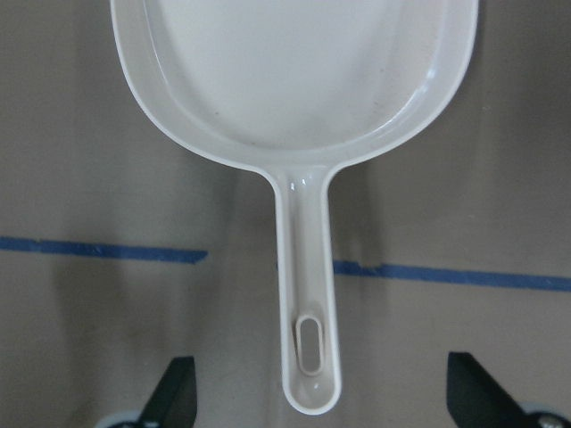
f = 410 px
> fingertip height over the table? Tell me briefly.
The fingertips are 13.6 cm off the table.
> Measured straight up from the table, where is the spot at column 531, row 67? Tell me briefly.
The spot at column 531, row 67 is 0.0 cm above the table.
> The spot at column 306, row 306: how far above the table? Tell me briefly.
The spot at column 306, row 306 is 7.0 cm above the table.
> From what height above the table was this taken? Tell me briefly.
The camera is 29.4 cm above the table.
